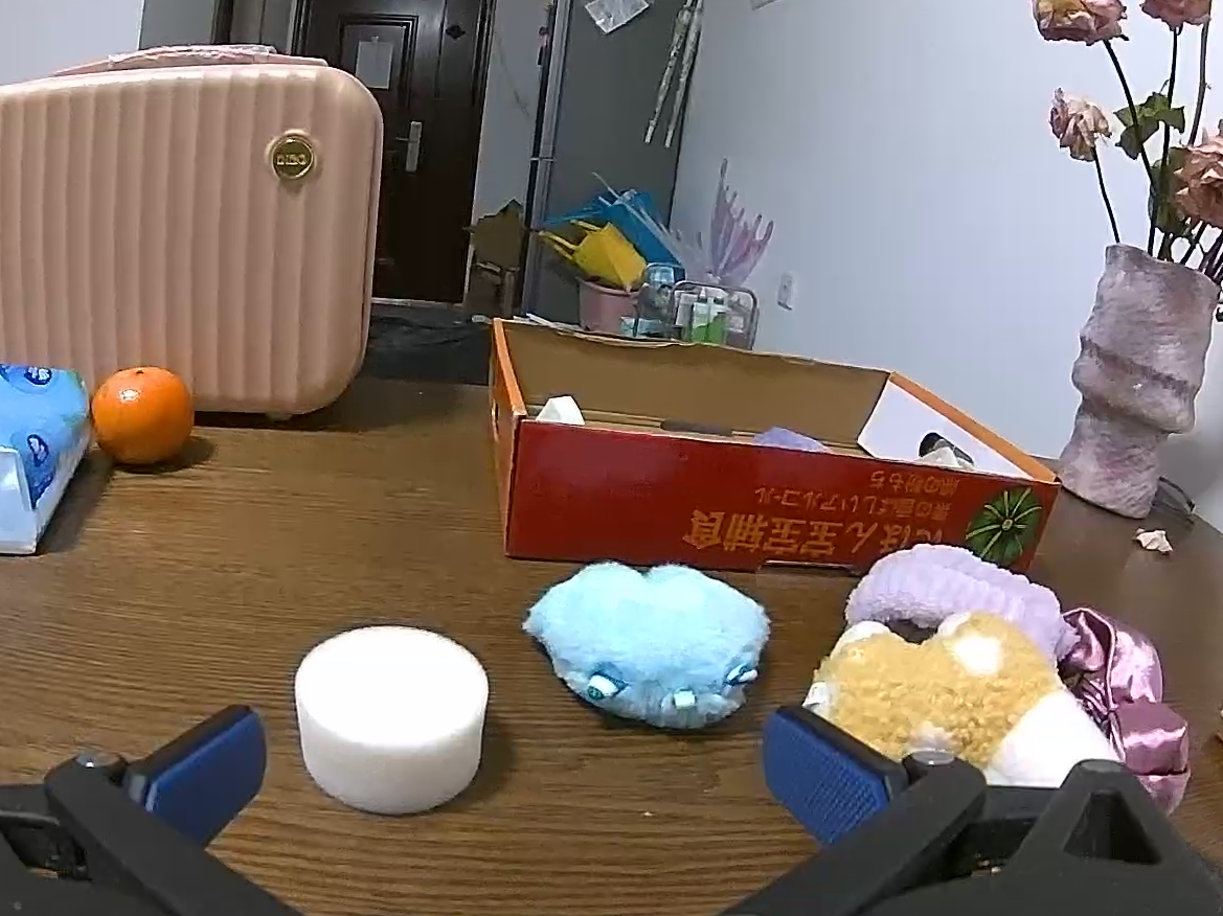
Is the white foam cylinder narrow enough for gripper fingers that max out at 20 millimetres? no
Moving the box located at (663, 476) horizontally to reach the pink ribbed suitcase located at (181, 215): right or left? left
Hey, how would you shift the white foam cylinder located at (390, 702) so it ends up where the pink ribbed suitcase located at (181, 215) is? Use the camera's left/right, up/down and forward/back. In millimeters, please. 168 left / 239 up / 199 forward
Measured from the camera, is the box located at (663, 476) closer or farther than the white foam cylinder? farther
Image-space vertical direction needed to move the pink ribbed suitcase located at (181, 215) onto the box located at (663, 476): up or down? down
